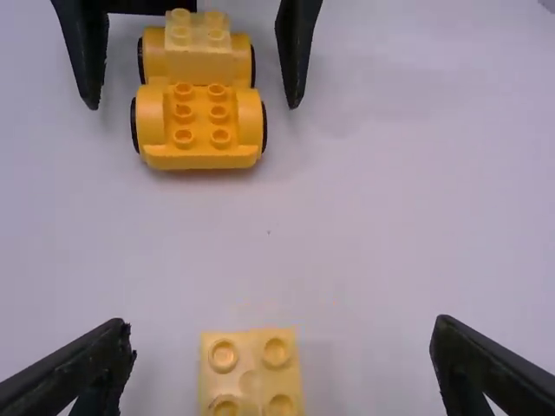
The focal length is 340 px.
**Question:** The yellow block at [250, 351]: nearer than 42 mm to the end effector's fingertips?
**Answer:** yes

